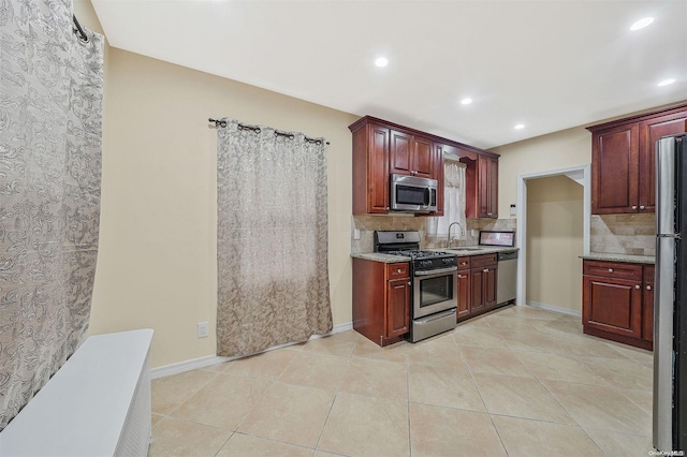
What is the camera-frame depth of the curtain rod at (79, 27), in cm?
127.2
